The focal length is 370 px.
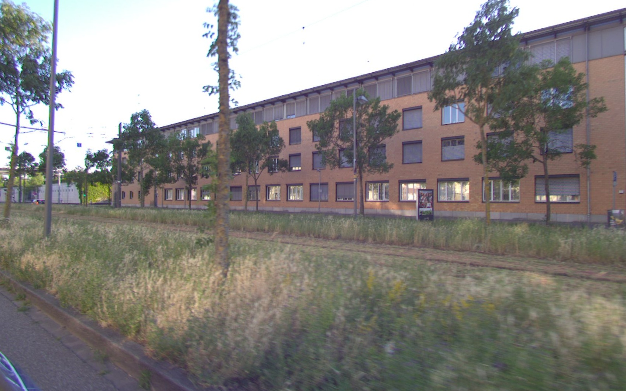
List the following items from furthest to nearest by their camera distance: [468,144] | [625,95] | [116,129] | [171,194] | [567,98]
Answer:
[171,194] > [116,129] > [468,144] > [625,95] > [567,98]

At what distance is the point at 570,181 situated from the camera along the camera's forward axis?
87.8ft

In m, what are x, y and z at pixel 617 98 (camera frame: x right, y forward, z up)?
(20.45, 24.99, 6.35)

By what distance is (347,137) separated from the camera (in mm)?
27342

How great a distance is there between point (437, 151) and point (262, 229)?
21.4 m

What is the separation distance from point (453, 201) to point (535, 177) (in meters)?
6.54

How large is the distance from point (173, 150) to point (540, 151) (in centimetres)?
3793

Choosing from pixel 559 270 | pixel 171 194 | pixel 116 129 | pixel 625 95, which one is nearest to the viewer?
pixel 559 270

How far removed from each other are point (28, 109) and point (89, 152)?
20657 mm

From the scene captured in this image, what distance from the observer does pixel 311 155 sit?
42.4 metres

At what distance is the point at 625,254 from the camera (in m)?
8.80

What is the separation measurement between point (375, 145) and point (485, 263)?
22.8 metres

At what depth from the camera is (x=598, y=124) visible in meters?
25.6

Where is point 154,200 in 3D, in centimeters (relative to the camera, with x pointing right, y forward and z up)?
(-2900, 6673, -78)

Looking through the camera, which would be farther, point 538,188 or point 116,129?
point 116,129

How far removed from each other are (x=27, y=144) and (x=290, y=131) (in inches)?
1021

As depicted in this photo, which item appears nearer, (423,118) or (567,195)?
(567,195)

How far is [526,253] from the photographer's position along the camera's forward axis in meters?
10.2

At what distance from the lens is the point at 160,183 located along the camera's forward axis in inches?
2161

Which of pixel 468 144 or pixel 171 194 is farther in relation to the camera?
pixel 171 194

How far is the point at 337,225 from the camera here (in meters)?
14.8

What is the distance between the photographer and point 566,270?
325 inches

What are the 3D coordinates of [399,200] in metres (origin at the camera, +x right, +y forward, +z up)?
(8.29, 35.37, -0.41)
